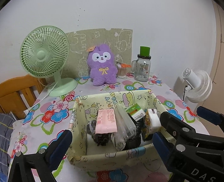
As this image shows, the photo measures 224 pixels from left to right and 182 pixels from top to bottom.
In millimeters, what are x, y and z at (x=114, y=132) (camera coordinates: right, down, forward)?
(5, 72, 160)

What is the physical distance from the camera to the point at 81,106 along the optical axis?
227mm

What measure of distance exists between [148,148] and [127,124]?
66 mm

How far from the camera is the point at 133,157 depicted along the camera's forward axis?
11.2 cm

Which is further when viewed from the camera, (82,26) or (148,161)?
(82,26)

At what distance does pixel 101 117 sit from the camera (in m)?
0.200

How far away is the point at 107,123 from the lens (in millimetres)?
179

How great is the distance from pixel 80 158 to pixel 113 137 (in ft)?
0.263

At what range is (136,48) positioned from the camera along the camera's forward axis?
0.548 metres

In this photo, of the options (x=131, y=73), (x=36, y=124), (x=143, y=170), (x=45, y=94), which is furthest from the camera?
(x=131, y=73)

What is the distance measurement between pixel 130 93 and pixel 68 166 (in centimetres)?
24.1

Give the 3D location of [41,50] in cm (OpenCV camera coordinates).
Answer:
(-24.6, -15.3, 25.5)

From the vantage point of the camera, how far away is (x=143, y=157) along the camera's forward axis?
0.413 feet

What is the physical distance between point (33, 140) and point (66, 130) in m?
0.250

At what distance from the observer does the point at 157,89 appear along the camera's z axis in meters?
0.446

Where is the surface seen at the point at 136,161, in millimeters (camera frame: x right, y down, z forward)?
(43, 122, 133)

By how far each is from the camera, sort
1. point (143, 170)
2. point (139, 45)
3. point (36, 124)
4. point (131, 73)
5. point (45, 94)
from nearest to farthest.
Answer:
point (143, 170) < point (36, 124) < point (45, 94) < point (139, 45) < point (131, 73)

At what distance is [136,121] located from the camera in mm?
212

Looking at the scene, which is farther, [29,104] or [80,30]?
[29,104]

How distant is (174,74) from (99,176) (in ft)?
2.765

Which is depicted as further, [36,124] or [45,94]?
[45,94]

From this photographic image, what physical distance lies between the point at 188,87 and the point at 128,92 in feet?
2.118

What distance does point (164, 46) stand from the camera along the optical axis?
1.829 feet
